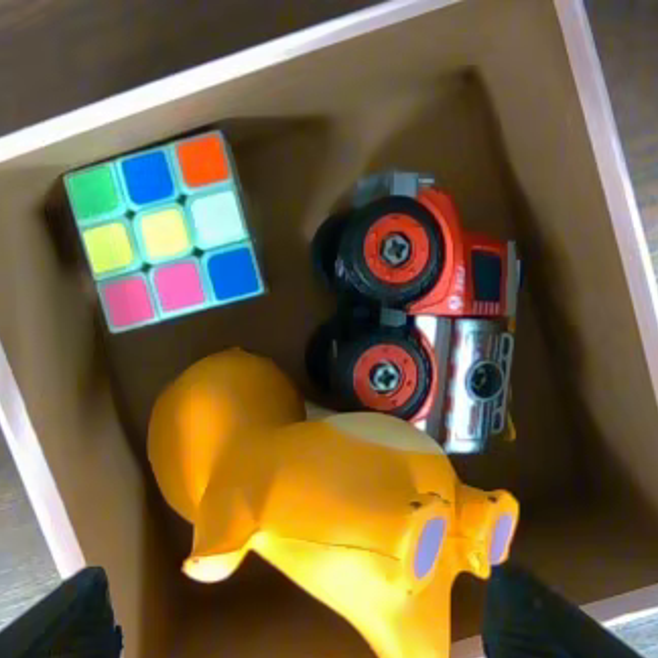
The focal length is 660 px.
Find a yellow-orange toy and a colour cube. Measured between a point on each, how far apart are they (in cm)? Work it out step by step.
Yellow-orange toy: pixel (334, 494), depth ≈ 20.3 cm
Colour cube: pixel (157, 214), depth ≈ 22.4 cm
Offset in the image plane ≈ 10.9 cm
Depth offset = 22.4 − 20.3 = 2.1 cm
Straight-line distance = √(offset in the image plane² + depth offset²) = √(10.9² + 2.1²) = 11.1 cm
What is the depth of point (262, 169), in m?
0.279
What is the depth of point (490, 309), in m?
0.244
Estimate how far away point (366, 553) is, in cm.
19.4
